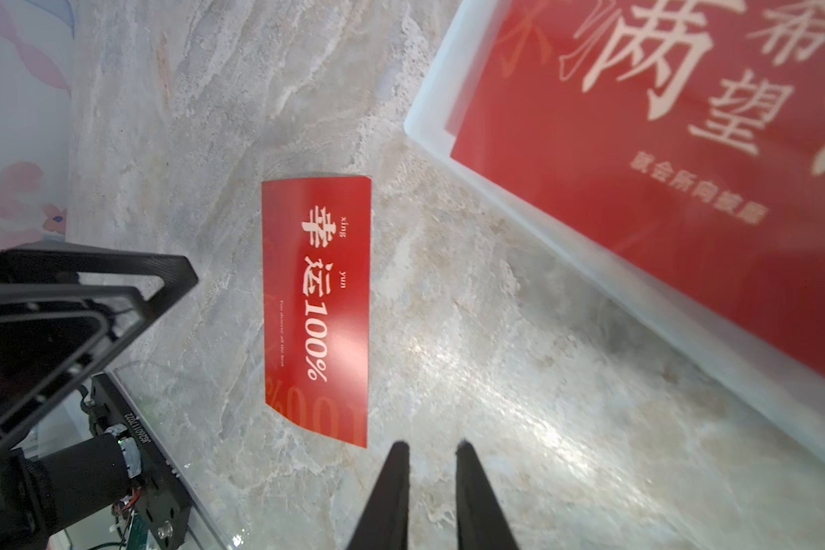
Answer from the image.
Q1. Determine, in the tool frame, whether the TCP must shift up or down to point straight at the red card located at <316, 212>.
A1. up

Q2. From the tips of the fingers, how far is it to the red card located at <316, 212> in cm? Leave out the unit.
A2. 15.0

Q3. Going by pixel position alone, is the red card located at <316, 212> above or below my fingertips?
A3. above

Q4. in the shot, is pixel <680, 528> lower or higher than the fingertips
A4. lower

